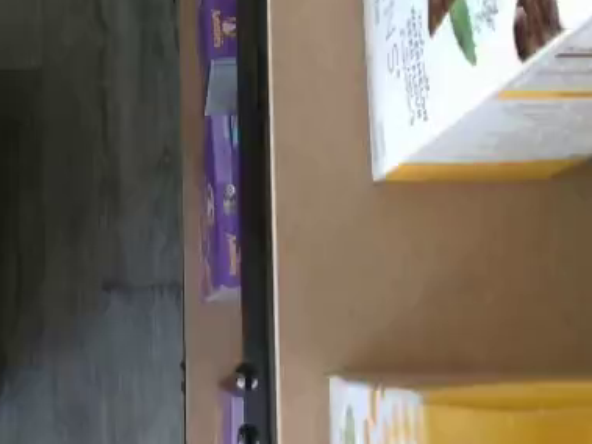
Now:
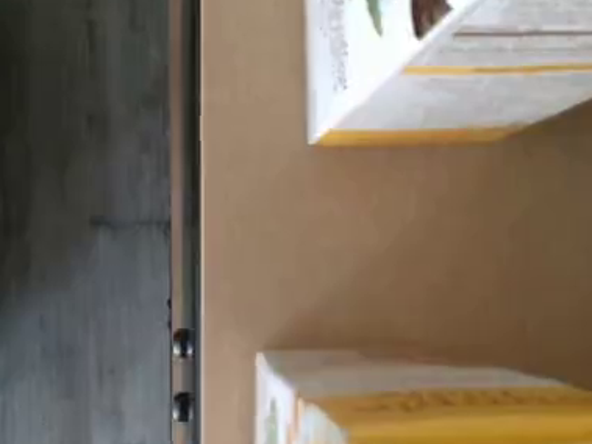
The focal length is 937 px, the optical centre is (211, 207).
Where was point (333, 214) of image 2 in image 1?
[398, 246]
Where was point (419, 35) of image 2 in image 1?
[523, 57]
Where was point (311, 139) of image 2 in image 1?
[377, 177]
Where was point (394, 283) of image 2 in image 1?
[457, 311]
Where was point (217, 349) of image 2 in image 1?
[292, 374]
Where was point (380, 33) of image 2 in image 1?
[473, 62]
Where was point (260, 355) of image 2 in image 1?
[332, 378]
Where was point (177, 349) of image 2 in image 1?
[241, 383]
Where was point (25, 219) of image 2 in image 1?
[38, 283]
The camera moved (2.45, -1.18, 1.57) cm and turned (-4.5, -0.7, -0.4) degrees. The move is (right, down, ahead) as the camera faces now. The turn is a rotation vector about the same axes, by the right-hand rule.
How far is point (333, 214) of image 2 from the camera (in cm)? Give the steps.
In image 1: (398, 246)
Lens distortion: small
Corrected for the turn = (398, 246) rotated by (4.5, 0.7, 0.4) degrees = (410, 174)
Parallax in x = 410 − 333 = 77 px
Pixels from centre = 410 − 211 = 199 px
Depth = (focal length × move right − pixels from centre × move ahead) ÷ parallax = (937 × 2.45 − 199 × 1.57) ÷ 77 = (2295.65 − 312.43) ÷ 77 = 1983.22 ÷ 77 = 25.8 cm
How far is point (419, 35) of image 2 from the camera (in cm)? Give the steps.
In image 1: (523, 57)
Lens distortion: small
Corrected for the turn = (523, 57) rotated by (4.5, 0.7, 0.4) degrees = (542, -18)
Parallax in x = 542 − 419 = 123 px
Pixels from centre = 542 − 211 = 331 px
Depth = (focal length × move right − pixels from centre × move ahead) ÷ parallax = (937 × 2.45 − 331 × 1.57) ÷ 123 = (2295.65 − 519.67) ÷ 123 = 1775.98 ÷ 123 = 14.4 cm
